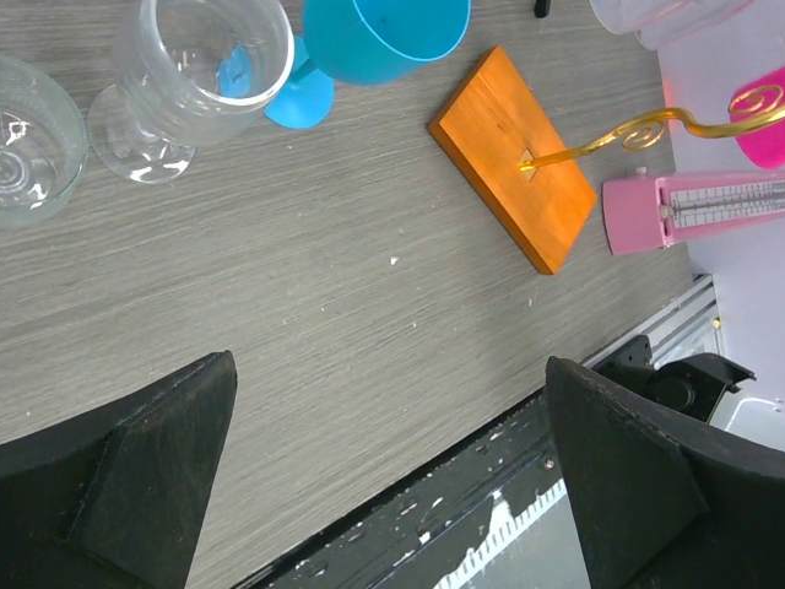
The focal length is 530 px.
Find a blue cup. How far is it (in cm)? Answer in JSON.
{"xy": [373, 39], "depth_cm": 27.1}
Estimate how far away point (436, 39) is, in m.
0.309
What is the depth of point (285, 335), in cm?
41.6
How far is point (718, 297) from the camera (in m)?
0.813
